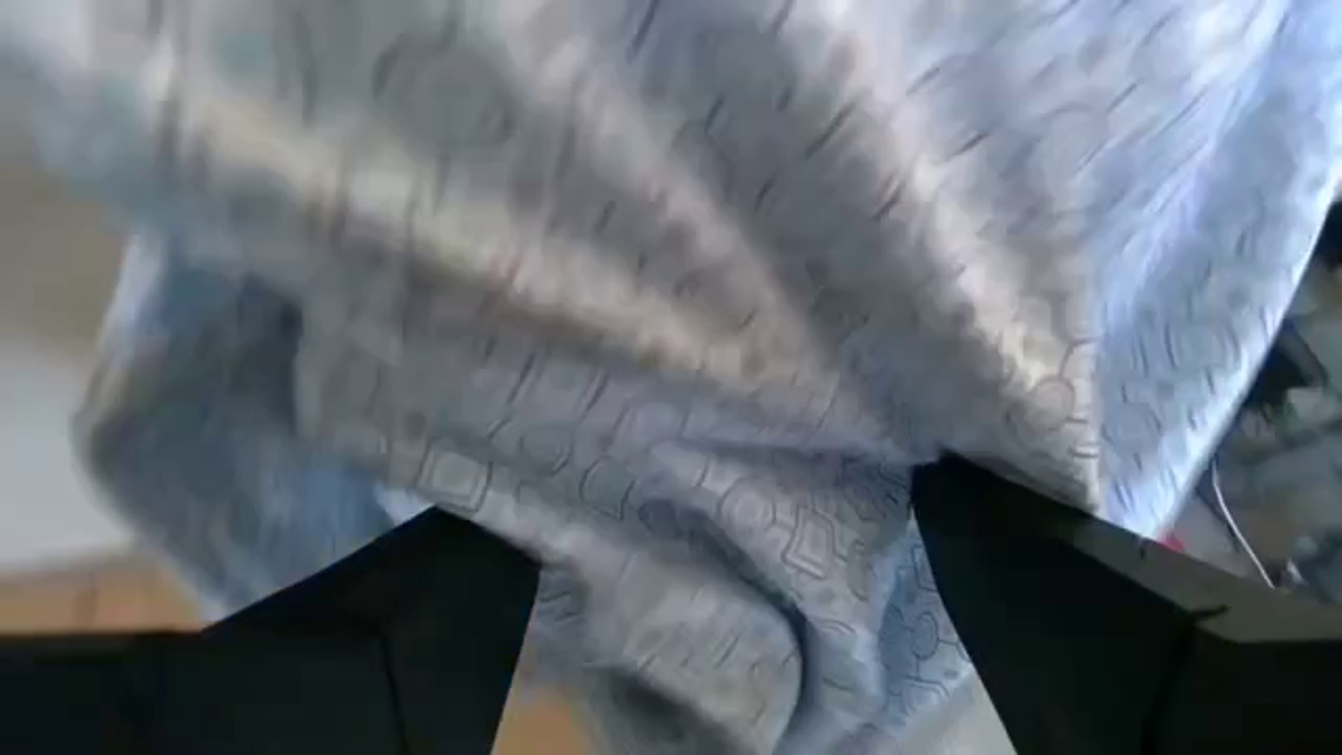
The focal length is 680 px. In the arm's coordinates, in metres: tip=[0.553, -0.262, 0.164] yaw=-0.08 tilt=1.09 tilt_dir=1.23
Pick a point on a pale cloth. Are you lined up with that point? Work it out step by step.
Pale cloth: at (693, 315)
Going straight down, the gripper lands at: (739, 493)
Error right in the picture ≈ -0.026 m
Error up in the picture ≈ 0.001 m
Picture right, in the arm's axes = (cos(yaw), sin(yaw)) = (cos(-0.08), sin(-0.08)) = (0.997, -0.080)
Picture up, in the arm's axes = (-sin(yaw), cos(yaw)) = (0.080, 0.997)
Move = error right × picture right + error up × picture up = -0.026 × (0.997, -0.080) + 0.001 × (0.080, 0.997) = (-0.026, 0.003) m
Goal = tip + move = (0.553, -0.262) + (-0.026, 0.003) = (0.527, -0.259) m
Distance to move = √((-0.026)² + 0.003²) = 0.026 m
Lined up (within 0.02 m)? 0.026 ≥ 0.02, so no
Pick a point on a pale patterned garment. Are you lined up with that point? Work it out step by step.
Pale patterned garment: at (732, 523)
Going straight down, the gripper lands at: (739, 493)
Error right in the picture ≈ -0.009 m
Error up in the picture ≈ -0.012 m
Picture right, in the arm's axes = (cos(yaw), sin(yaw)) = (cos(-0.08), sin(-0.08)) = (0.997, -0.080)
Picture up, in the arm's axes = (-sin(yaw), cos(yaw)) = (0.080, 0.997)
Move = error right × picture right + error up × picture up = -0.009 × (0.997, -0.080) + (-0.012) × (0.080, 0.997) = (-0.010, -0.011) m
Goal = tip + move = (0.553, -0.262) + (-0.010, -0.011) = (0.543, -0.273) m
Distance to move = √((-0.010)² + (-0.011)²) = 0.015 m
Lined up (within 0.02 m)? 0.015 < 0.02, so yes
